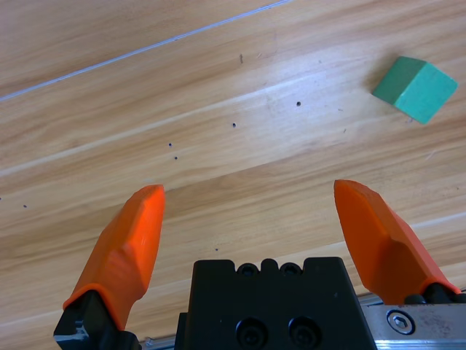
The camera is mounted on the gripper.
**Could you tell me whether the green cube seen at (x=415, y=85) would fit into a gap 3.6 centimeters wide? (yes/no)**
no

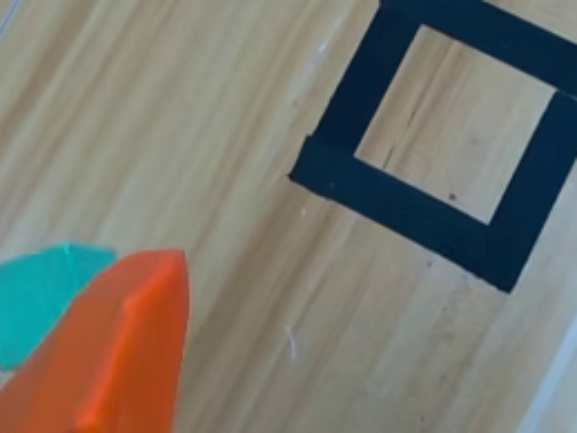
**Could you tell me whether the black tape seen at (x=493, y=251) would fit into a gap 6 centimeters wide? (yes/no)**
no

